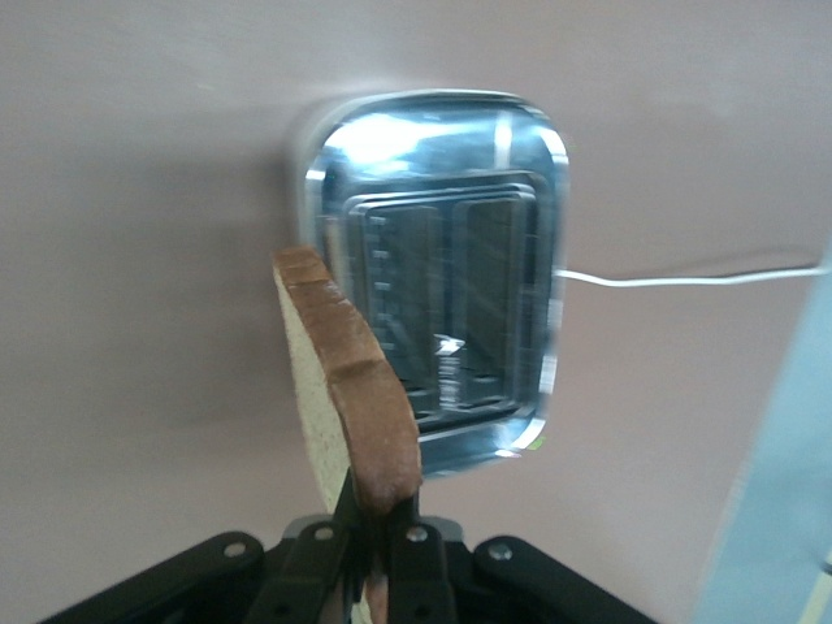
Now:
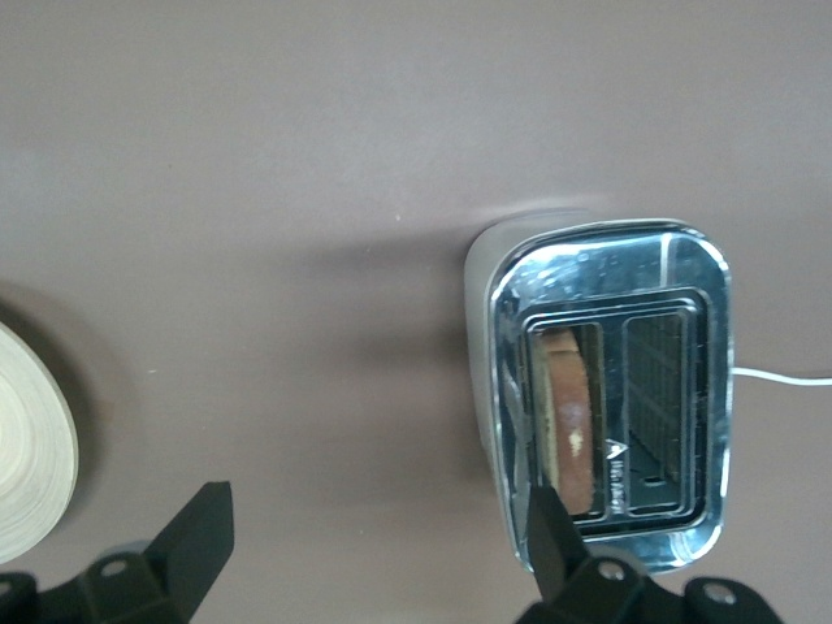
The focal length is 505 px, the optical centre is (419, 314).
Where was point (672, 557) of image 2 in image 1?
[501, 448]
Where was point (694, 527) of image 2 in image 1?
[522, 418]
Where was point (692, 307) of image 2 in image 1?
[524, 193]
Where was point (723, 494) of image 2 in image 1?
[548, 385]
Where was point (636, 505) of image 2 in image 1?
[466, 400]
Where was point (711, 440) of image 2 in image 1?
[536, 331]
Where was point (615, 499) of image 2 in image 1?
[445, 396]
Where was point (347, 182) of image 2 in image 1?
[130, 30]
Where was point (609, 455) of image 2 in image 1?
[438, 351]
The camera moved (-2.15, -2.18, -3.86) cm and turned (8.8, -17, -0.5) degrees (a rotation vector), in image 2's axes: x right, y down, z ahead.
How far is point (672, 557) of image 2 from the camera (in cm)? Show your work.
Same point in image 1: (501, 448)
Lens distortion: small
Corrected for the turn = (501, 448) rotated by (-8.8, 17, 0.5) degrees = (677, 557)
Shift in x = 677 - 672 = 5 px, too small to triangulate
Estimated depth: about 34.8 cm
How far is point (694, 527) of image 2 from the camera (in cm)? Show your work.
Same point in image 1: (522, 418)
Lens distortion: small
Corrected for the turn = (522, 418) rotated by (-8.8, 17, 0.5) degrees = (702, 522)
Shift in x = 702 - 694 = 8 px, too small to triangulate
Estimated depth: about 34.4 cm
